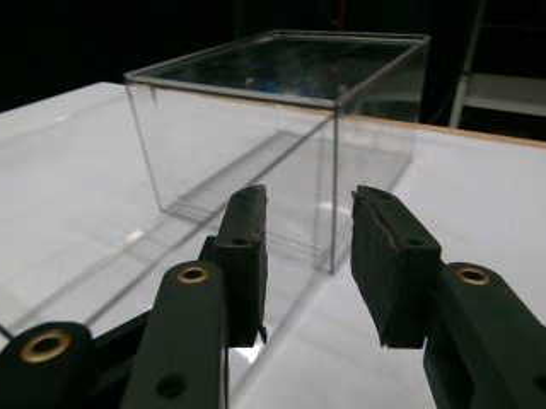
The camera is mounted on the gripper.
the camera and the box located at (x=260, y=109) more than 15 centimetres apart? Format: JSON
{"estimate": true}
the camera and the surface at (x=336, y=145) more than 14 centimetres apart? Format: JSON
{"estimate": true}
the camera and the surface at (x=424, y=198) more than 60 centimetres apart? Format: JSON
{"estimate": false}
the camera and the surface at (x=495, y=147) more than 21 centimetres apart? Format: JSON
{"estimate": true}
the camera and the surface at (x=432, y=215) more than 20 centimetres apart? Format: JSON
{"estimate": true}
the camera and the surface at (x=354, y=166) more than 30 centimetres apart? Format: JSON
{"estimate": false}
